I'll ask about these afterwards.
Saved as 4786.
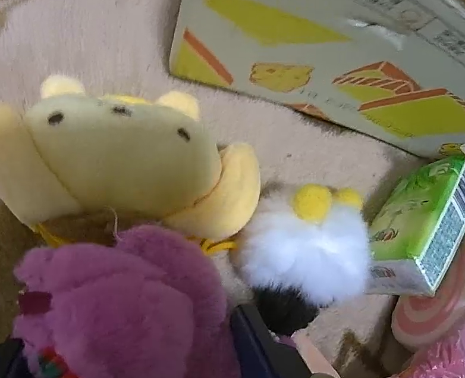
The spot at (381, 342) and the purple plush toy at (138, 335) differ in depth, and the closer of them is the purple plush toy at (138, 335).
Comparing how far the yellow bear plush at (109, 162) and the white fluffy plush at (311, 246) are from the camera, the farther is the white fluffy plush.
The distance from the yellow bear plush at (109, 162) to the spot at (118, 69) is 0.079 metres.
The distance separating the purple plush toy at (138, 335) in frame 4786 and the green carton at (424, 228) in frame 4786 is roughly 0.127 metres.
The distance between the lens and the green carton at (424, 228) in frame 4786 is 0.147 metres.
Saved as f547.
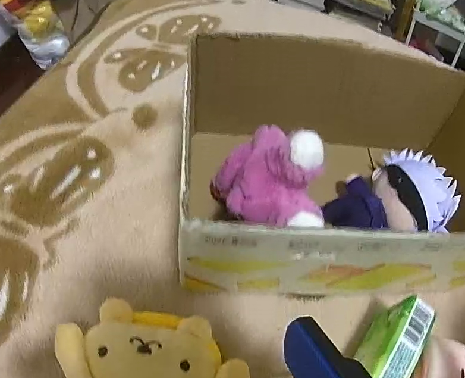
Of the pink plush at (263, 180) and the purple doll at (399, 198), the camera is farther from the purple doll.
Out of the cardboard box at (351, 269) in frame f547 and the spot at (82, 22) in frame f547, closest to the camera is the cardboard box at (351, 269) in frame f547.
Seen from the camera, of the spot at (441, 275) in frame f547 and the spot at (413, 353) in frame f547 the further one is the spot at (441, 275) in frame f547.
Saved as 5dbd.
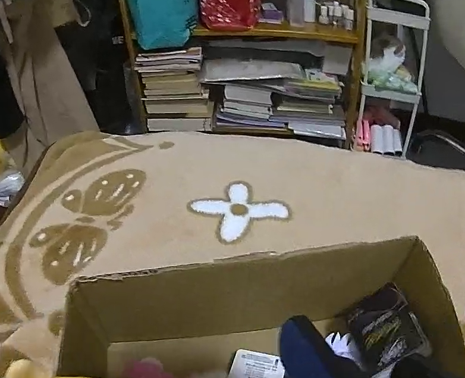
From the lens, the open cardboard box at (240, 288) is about 0.239 metres away.
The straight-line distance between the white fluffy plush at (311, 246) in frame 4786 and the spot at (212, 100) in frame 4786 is 0.089 metres.
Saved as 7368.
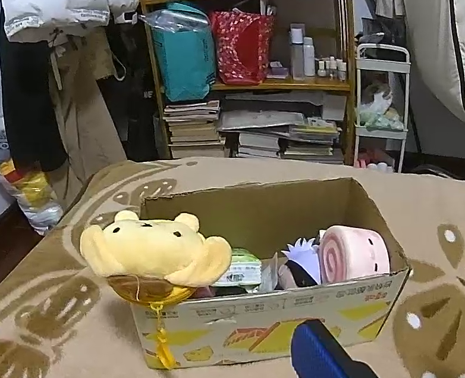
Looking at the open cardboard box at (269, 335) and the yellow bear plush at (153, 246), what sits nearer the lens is the yellow bear plush.
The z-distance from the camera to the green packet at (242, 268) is 0.362 metres.
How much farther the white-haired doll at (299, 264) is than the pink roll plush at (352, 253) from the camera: 0.056 metres.
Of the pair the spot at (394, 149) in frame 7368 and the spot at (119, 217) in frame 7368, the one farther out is the spot at (394, 149) in frame 7368.
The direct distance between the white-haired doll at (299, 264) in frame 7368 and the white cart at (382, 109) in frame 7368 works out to 1.018 metres.
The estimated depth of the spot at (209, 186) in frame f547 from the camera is 0.289 metres.
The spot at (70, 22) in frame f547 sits 0.973 metres from the camera.
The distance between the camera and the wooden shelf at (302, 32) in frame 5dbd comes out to 0.985 metres.
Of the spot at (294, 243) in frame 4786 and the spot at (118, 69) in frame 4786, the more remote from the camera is the spot at (118, 69) in frame 4786.
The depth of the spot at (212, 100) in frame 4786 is 0.185 metres.
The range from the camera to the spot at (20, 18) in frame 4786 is 0.166 metres.
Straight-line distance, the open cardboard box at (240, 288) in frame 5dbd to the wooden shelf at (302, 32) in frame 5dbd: 0.929 metres.
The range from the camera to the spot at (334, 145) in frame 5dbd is 1.193 metres.
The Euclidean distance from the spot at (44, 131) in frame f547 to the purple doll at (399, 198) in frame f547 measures 0.328 metres.
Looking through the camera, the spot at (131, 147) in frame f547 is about 0.312 metres away.
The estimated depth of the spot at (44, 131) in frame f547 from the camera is 0.331 metres.
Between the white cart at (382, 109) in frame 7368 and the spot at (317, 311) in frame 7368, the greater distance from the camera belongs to the white cart at (382, 109) in frame 7368.
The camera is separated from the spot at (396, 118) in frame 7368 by 1.191 metres.
